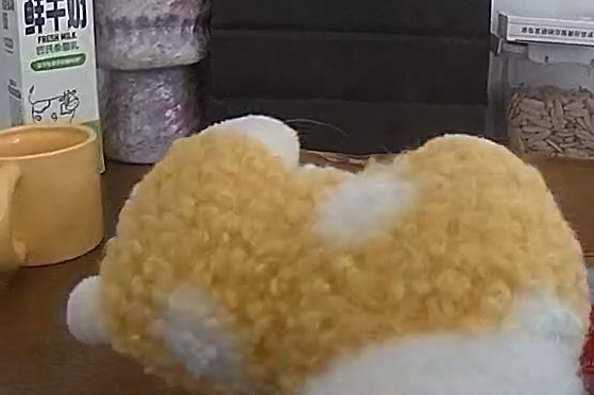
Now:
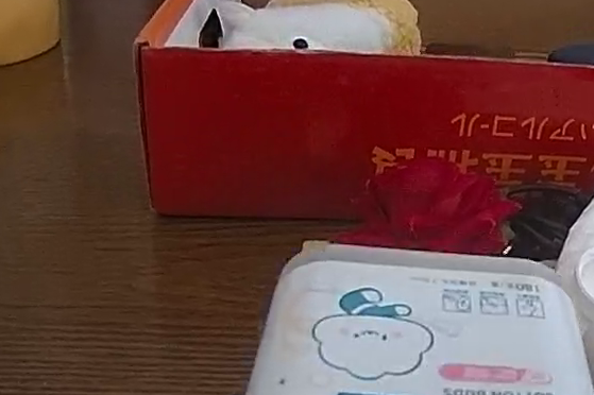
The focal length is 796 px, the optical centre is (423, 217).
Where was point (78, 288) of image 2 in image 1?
out of view
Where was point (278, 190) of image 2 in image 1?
out of view
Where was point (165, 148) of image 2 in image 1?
hidden
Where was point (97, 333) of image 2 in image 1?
out of view
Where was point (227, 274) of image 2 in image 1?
out of view
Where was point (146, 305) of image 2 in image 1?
out of view
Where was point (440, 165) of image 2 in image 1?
out of view
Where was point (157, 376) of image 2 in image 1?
out of view
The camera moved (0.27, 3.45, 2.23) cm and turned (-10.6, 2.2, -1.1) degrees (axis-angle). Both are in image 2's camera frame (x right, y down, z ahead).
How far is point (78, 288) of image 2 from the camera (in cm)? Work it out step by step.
Match in image 1: out of view, so can't triangulate
Depth by eye ~ 26.4 cm
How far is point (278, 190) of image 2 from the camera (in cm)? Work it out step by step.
Match in image 1: out of view, so can't triangulate
Depth by eye ~ 30.3 cm
